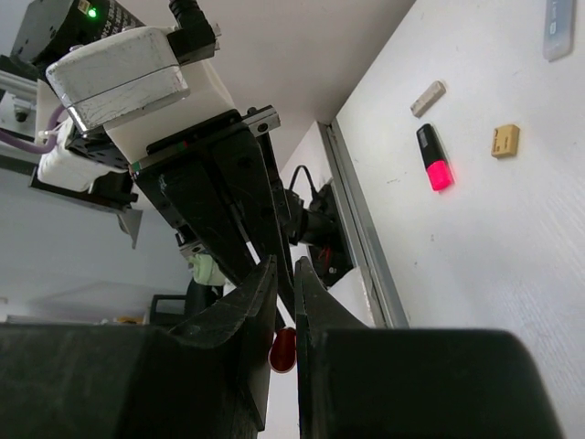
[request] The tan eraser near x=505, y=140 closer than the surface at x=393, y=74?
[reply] yes
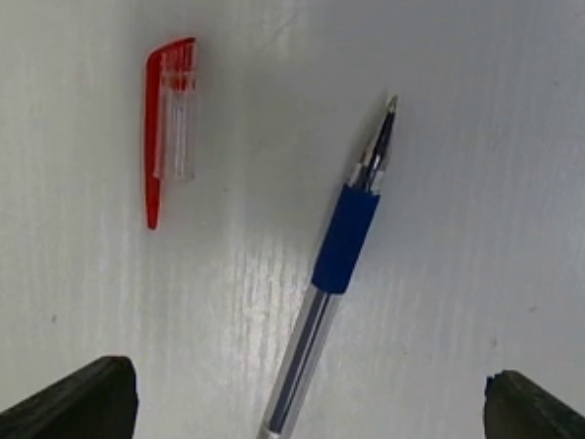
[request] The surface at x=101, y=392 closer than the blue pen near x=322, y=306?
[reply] yes
